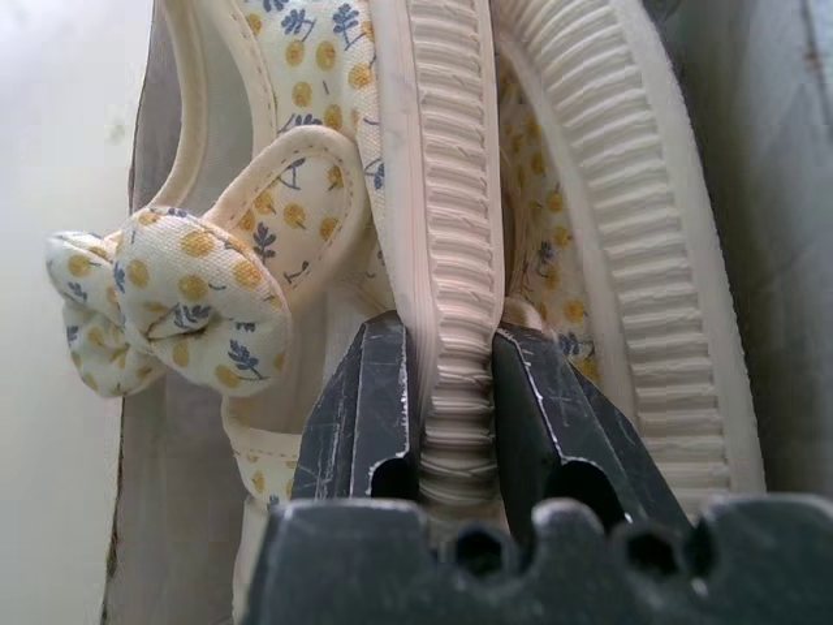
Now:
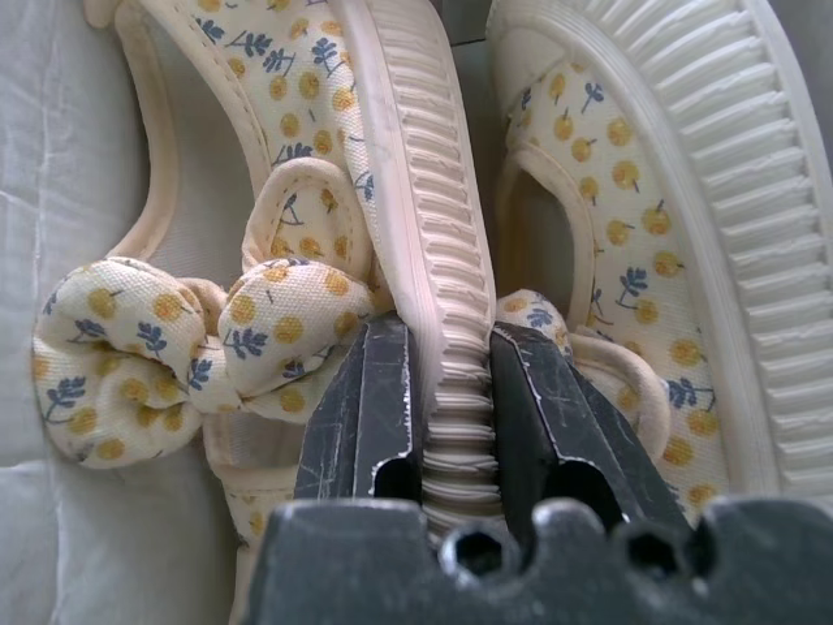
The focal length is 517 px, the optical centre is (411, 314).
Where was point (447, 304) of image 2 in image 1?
moved
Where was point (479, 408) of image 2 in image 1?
moved
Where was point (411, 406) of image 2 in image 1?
on the gripper
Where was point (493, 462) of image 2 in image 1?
moved
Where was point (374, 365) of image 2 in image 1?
on the gripper
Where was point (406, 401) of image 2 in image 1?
on the gripper
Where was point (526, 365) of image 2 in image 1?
on the gripper
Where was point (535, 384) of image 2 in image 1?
on the gripper
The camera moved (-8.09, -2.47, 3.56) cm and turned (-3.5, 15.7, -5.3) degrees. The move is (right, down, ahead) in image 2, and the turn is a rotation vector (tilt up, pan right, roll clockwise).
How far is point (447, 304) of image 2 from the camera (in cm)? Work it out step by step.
In image 1: it moved, so can't triangulate
Estimated depth ≈ 9.1 cm
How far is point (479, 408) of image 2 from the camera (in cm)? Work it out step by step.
In image 1: it moved, so can't triangulate
Estimated depth ≈ 8.7 cm
